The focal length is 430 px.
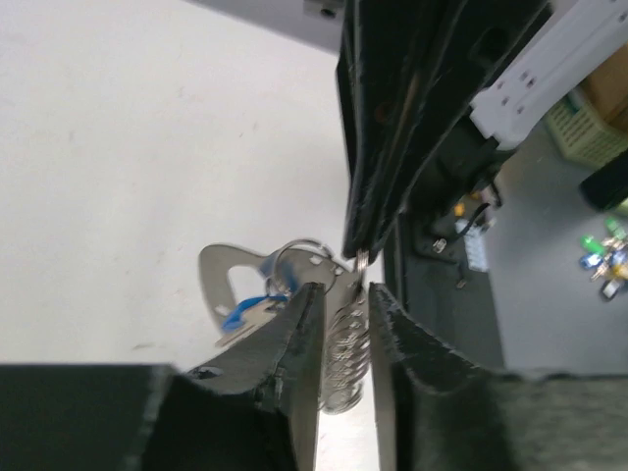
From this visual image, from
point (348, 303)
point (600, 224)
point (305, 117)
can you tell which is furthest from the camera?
point (600, 224)

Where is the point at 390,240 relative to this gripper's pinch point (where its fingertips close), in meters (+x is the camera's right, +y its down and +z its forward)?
(0.084, -0.013, 0.376)

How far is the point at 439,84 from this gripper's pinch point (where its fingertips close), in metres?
0.074

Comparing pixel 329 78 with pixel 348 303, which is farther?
pixel 329 78

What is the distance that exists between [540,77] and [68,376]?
475 mm

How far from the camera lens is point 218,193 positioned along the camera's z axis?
46.9cm

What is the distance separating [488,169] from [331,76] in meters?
0.286

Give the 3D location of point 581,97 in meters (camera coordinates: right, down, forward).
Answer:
(0.465, -0.240, 0.701)

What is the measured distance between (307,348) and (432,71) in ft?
0.257

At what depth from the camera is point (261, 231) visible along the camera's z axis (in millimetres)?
464

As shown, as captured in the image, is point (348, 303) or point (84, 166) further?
point (84, 166)

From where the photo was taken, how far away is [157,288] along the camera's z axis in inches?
15.67

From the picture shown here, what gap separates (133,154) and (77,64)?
13.4 cm

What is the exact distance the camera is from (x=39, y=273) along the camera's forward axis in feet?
1.223

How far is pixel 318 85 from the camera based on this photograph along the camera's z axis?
0.617m

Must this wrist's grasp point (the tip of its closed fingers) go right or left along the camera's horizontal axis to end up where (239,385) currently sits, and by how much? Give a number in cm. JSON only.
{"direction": "left", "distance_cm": 1.8}

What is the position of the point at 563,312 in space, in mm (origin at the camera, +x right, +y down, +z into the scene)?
(348, 108, 563)

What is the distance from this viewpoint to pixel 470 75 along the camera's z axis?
0.362 feet

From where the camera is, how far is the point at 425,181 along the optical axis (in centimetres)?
54.2

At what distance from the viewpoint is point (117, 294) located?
0.384m

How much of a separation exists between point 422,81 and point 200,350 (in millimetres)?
330

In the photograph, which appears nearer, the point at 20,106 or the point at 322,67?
the point at 20,106

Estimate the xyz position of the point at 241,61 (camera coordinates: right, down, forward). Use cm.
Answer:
(-9.6, -23.6, 58.7)

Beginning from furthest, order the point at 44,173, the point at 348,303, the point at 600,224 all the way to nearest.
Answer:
the point at 600,224 > the point at 44,173 > the point at 348,303

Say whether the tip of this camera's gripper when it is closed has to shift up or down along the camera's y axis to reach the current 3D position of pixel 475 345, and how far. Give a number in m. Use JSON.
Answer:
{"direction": "down", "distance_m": 0.109}

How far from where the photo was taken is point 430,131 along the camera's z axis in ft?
0.396

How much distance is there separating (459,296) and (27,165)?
0.476 m
